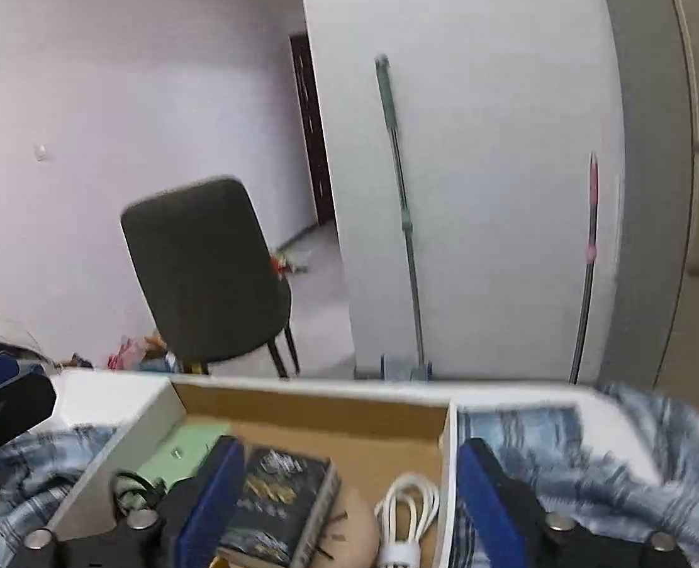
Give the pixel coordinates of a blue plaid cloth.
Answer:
(632, 489)

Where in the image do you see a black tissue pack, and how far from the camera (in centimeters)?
(280, 504), 16.0 centimeters

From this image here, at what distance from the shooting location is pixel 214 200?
917 millimetres

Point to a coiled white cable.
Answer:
(402, 558)

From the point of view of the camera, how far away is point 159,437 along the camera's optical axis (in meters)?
0.281

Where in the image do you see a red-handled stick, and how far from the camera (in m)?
(589, 261), 0.777 m

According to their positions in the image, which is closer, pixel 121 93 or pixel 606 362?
pixel 606 362

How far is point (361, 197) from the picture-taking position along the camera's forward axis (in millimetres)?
1269

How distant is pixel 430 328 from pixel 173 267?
88.7 centimetres

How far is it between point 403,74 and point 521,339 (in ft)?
3.187

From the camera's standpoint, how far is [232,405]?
295mm

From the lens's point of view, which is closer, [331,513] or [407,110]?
[331,513]

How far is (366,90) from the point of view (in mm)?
1124

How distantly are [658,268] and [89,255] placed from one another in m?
2.248

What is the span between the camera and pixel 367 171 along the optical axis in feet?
4.033

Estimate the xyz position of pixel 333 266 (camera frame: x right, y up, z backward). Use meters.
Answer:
(-0.124, 0.140, -3.060)

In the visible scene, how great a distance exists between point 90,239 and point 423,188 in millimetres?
1597

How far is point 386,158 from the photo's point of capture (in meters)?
1.195

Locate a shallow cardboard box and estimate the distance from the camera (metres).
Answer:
(311, 410), 0.275 metres

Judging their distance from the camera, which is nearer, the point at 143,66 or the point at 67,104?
the point at 67,104

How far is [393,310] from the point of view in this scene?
4.565ft

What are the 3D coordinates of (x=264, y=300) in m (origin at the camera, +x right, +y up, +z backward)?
(-0.251, -0.047, -1.126)
